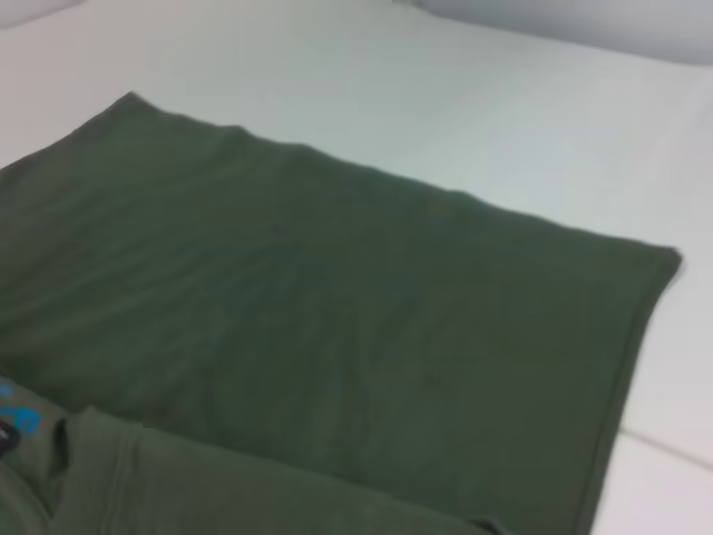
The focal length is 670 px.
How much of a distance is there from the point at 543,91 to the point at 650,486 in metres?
0.48

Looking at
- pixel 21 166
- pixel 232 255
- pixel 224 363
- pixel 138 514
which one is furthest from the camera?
pixel 21 166

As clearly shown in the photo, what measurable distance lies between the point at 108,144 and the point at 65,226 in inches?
5.38

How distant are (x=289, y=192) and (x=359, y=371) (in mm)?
210

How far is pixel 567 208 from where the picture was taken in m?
0.54

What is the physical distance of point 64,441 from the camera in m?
0.36

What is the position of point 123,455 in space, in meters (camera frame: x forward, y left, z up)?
(0.349, 0.123, -0.095)

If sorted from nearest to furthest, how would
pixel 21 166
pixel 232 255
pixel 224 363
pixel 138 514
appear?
pixel 138 514 < pixel 224 363 < pixel 232 255 < pixel 21 166

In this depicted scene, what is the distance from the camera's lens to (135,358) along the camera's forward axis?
1.317 feet

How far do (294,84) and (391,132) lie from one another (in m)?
0.15

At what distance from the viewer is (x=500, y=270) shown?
1.554ft

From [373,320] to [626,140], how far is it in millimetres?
345

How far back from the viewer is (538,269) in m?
0.47

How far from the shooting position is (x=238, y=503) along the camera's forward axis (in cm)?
32.5

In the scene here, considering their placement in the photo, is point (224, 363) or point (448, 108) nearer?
point (224, 363)

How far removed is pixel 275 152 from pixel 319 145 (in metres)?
0.04

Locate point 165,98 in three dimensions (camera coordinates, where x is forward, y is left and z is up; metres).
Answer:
(0.699, 0.203, 0.176)

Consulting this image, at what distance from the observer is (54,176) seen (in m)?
0.57

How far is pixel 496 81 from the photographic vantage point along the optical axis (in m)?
0.74

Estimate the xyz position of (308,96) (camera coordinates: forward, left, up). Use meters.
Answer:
(0.707, 0.058, 0.181)

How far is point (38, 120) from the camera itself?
0.66 metres

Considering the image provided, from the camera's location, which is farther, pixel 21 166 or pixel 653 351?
pixel 21 166

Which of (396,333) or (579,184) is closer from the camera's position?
(396,333)
